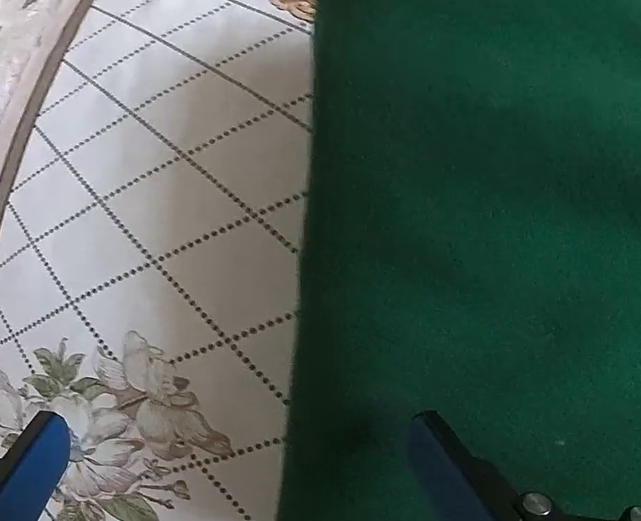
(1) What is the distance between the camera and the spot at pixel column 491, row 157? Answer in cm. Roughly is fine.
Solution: 15 cm
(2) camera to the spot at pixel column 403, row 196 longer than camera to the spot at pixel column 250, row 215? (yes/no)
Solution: no
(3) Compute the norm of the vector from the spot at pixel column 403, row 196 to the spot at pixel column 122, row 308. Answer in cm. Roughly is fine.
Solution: 17 cm
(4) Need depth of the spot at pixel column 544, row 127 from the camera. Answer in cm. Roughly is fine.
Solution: 15 cm
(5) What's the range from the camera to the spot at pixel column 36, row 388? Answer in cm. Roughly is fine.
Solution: 22 cm
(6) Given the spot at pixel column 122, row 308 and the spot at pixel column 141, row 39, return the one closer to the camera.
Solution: the spot at pixel column 122, row 308
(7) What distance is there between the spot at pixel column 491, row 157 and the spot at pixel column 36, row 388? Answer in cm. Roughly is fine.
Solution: 28 cm
